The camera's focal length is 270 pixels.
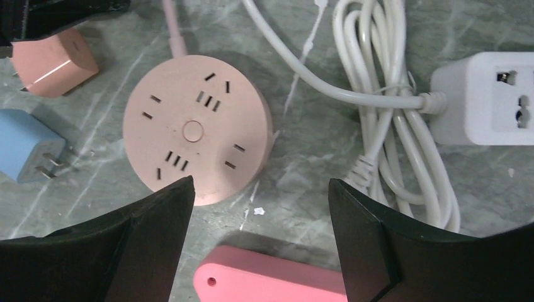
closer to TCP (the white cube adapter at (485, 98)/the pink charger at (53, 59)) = the white cube adapter
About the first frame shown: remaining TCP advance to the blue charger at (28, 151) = 0.044 meters
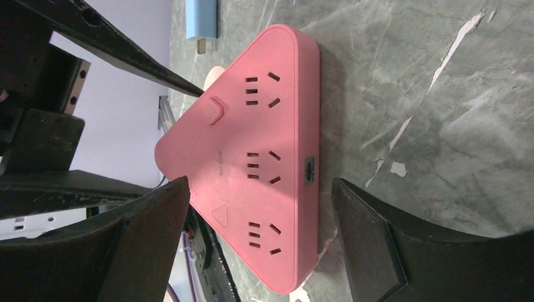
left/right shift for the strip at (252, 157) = left by 0.006 meters
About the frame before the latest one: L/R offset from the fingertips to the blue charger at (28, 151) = left by 0.173 meters
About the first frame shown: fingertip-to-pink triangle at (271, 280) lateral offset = right by 0.005 meters
